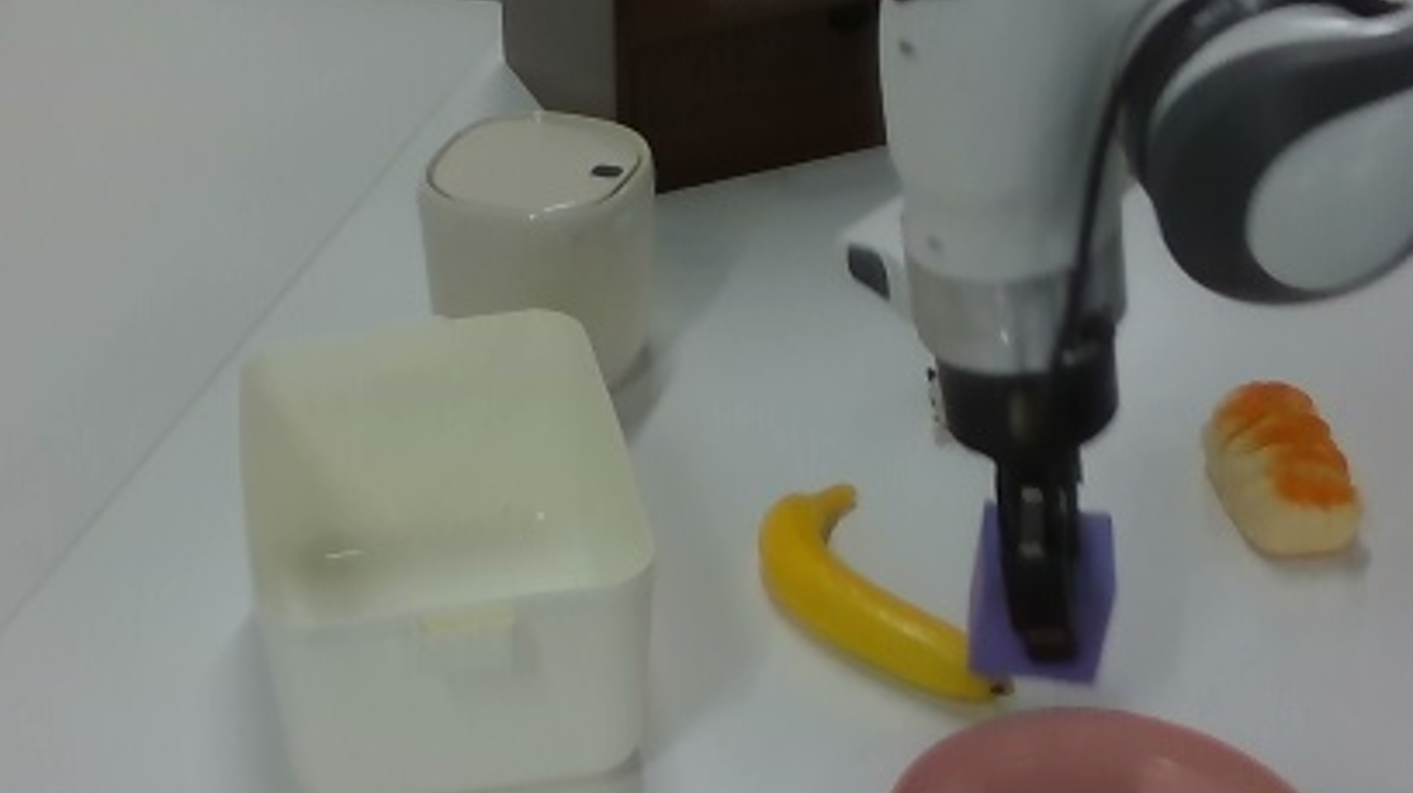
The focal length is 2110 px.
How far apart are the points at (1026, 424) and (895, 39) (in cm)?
18.4
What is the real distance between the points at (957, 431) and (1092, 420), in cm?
5.7
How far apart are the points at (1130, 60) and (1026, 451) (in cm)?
17.9
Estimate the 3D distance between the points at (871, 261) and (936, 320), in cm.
5.7
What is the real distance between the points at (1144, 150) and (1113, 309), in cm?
10.2
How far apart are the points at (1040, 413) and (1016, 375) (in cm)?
2.3
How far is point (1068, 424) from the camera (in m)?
0.888
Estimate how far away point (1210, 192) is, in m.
0.732
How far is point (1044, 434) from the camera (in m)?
0.890
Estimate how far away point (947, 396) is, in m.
0.910
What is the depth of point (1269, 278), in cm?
74.2
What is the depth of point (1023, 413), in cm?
88.4
